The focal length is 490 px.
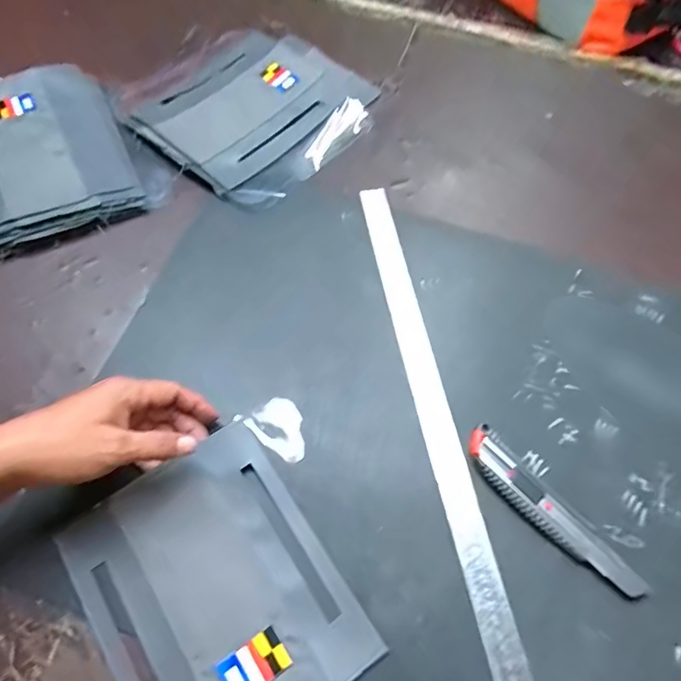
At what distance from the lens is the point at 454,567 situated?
0.39 metres

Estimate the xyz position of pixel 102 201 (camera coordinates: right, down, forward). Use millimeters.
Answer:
(-262, -153, 540)

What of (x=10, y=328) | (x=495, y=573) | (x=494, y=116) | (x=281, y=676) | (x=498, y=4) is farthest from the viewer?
(x=498, y=4)

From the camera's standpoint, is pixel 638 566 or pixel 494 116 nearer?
pixel 638 566

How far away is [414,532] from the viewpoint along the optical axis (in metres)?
0.41

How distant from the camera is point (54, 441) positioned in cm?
33.4

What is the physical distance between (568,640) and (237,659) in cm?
25.4

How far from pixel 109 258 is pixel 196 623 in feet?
1.22

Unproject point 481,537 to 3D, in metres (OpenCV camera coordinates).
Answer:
(0.118, 0.165, 0.410)

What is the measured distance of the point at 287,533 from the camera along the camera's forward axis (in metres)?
0.40

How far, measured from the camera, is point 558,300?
519mm

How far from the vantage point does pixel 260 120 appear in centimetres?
60.4

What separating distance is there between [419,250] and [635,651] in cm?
40.7

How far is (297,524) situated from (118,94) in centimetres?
56.1

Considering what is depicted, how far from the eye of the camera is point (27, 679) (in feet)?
1.19

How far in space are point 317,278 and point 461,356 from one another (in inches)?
6.95

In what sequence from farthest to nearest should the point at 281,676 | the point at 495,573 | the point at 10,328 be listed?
the point at 10,328
the point at 495,573
the point at 281,676

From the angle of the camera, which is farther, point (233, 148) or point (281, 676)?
point (233, 148)

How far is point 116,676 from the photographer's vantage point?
364mm

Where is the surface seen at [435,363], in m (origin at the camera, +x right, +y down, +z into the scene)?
(0.094, 0.023, 0.484)

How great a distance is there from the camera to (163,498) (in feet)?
1.34

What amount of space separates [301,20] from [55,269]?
50.0 centimetres

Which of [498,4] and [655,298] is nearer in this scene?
[655,298]
